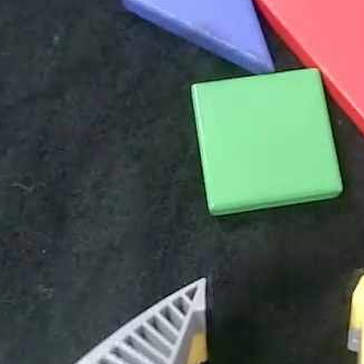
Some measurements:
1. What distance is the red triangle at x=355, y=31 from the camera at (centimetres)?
13.6 cm
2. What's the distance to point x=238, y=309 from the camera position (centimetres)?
13.5 cm
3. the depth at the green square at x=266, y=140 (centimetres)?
13.2 cm
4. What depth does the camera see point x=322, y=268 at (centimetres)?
13.4 cm
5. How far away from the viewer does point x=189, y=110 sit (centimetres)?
14.6 cm
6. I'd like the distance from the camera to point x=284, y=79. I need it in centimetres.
13.4 cm
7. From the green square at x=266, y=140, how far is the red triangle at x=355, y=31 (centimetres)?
3.9 cm
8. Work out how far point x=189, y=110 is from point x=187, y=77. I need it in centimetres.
1.0 cm
